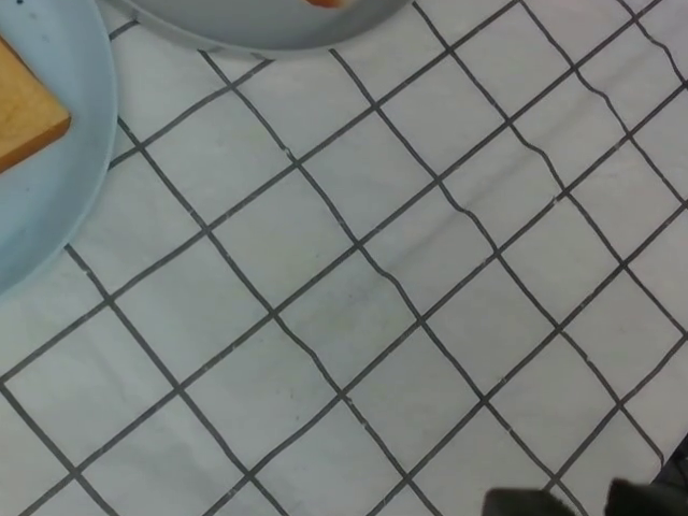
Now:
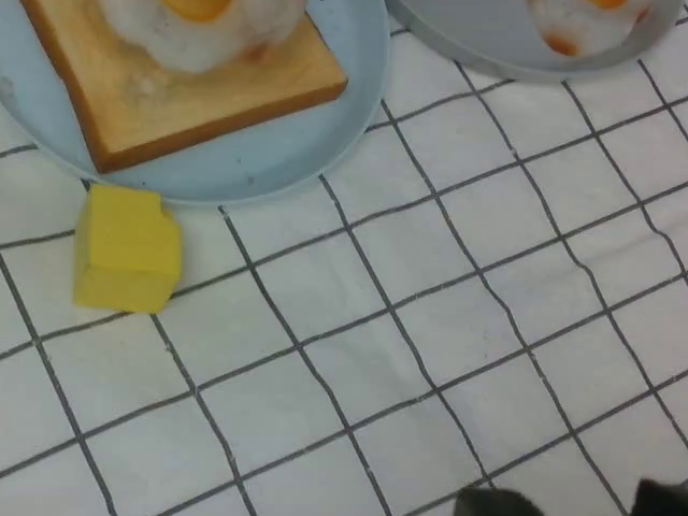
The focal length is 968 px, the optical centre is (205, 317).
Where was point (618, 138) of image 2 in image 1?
[401, 104]
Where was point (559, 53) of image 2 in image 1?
[320, 7]
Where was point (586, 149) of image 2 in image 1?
[368, 128]
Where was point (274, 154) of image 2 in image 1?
out of view
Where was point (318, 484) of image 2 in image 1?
out of view
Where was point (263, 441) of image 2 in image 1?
out of view
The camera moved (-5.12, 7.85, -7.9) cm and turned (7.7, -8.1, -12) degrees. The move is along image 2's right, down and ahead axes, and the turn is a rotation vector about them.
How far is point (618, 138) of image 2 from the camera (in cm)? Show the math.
In image 1: (401, 104)
Lens distortion: small
Without the rotation = (401, 104) rotated by (-7.7, 8.1, 12) degrees = (571, 291)
Disparity in y = 291 - 138 = 153 px
Pixels from centre = 291 - 317 = -26 px
Depth = (focal length * move down - pixels from centre * move ahead) / disparity = (968 * 7.85 - (-26) * (-7.9)) / 153 = (7598.8 - 205.4) / 153 = 7393.4 / 153 = 48.3 cm
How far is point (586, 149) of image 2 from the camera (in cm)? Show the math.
In image 1: (368, 128)
Lens distortion: small
Without the rotation = (368, 128) rotated by (-7.7, 8.1, 12) degrees = (532, 308)
Disparity in y = 308 - 149 = 159 px
Pixels from centre = 308 - 317 = -9 px
Depth = (focal length * move down - pixels from centre * move ahead) / disparity = (968 * 7.85 - (-9) * (-7.9)) / 159 = (7598.8 - 71.1) / 159 = 7527.7 / 159 = 47.3 cm
